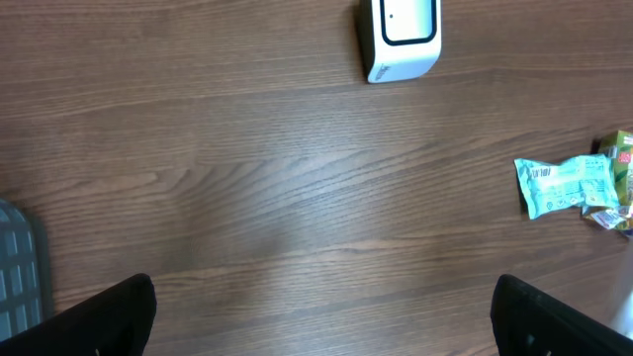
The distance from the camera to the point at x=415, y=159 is 44.4 cm.
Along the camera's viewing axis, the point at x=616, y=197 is 46.2 cm out.
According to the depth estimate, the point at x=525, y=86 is 48.2 cm from the camera.
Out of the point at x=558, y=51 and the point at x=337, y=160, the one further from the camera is the point at x=558, y=51.
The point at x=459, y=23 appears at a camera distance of 47.4 cm.
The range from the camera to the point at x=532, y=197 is 46.2 cm.
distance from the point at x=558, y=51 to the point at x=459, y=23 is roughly 17.1 cm
